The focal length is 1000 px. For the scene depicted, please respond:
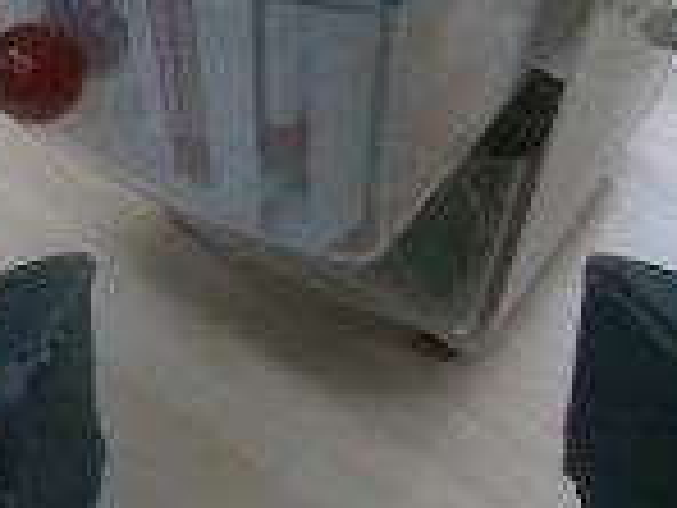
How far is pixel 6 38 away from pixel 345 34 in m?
0.060

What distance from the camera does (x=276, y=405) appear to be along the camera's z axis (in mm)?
270

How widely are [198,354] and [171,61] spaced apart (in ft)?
0.450

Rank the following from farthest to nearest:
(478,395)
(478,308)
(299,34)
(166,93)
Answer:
1. (478,395)
2. (478,308)
3. (166,93)
4. (299,34)

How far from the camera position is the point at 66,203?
12.62 inches

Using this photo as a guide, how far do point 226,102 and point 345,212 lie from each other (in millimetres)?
28

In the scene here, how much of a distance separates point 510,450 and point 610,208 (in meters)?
0.120

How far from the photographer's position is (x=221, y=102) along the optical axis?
15.9cm

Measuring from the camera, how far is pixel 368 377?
28.2 centimetres

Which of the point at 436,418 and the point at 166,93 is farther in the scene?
the point at 436,418

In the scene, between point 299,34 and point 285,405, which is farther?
point 285,405

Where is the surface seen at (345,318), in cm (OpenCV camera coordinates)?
(0.1, 1.9, 30.0)

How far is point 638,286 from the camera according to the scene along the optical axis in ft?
0.309

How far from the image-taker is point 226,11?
143 mm

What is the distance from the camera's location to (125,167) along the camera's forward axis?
18.6cm

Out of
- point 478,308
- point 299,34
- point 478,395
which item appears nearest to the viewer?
point 299,34

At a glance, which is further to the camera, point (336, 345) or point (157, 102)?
point (336, 345)

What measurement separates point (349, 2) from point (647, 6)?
0.469 feet

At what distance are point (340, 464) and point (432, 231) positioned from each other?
0.065 m

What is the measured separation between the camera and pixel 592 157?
28.8 centimetres

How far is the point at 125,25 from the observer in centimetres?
15.5

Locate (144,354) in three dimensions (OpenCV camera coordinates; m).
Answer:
(-0.055, 0.028, 0.277)

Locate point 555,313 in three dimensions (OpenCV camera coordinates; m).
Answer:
(0.065, 0.018, 0.312)
